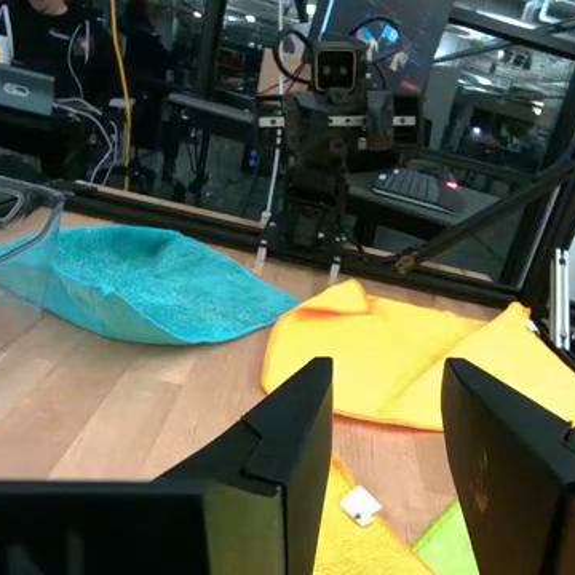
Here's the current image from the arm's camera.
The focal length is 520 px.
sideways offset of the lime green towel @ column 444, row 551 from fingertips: Right 5.0 centimeters.
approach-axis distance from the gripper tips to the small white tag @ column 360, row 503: 16.8 centimeters.
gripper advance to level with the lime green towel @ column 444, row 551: 14.2 centimeters.
